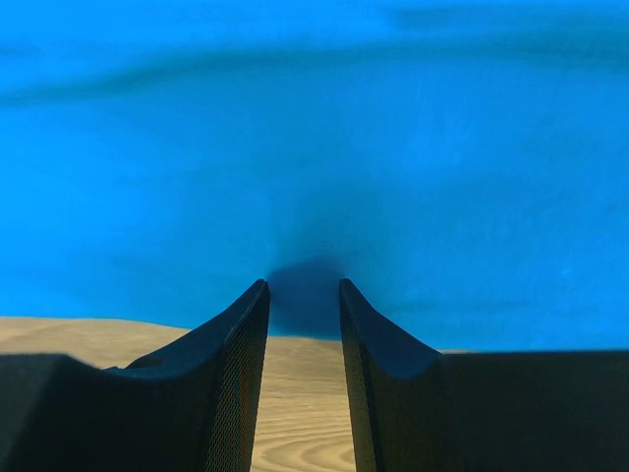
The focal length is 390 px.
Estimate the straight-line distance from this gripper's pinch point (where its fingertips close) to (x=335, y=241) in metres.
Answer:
0.023

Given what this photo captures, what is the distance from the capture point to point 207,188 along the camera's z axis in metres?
0.150

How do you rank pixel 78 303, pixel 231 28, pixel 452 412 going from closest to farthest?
pixel 452 412 → pixel 231 28 → pixel 78 303

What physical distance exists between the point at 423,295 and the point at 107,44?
0.497ft

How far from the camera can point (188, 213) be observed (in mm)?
154

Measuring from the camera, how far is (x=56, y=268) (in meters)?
0.167

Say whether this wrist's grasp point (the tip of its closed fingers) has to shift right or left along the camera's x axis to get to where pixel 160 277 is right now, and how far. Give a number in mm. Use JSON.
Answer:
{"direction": "left", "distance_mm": 61}

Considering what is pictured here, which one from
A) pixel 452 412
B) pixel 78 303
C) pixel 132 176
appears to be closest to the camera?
pixel 452 412

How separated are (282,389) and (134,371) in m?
0.122

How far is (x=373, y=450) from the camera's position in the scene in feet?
0.227

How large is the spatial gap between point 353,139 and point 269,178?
0.034 metres

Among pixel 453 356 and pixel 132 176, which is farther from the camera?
pixel 132 176

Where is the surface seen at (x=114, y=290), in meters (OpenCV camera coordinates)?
(-0.088, 0.023, 0.169)

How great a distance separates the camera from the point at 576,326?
157 millimetres

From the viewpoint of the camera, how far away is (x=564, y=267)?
14.8 cm

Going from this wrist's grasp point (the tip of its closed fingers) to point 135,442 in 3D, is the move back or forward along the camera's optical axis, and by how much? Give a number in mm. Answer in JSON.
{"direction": "back", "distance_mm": 100}

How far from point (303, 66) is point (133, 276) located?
0.111 meters

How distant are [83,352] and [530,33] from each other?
0.224 meters

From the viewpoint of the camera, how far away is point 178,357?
3.10 inches

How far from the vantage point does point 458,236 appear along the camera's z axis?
0.490ft

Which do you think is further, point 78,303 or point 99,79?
point 78,303

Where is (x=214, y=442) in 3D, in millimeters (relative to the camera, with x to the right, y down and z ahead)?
(-19, 38, 73)

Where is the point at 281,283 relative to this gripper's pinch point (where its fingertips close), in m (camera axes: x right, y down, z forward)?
(-0.009, -0.001, 0.012)

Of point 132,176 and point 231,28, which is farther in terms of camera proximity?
point 132,176

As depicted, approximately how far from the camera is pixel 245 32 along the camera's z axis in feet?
0.427

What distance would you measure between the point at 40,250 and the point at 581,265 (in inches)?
8.67

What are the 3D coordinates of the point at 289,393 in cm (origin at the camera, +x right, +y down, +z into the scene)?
(-1.3, 7.2, 18.1)
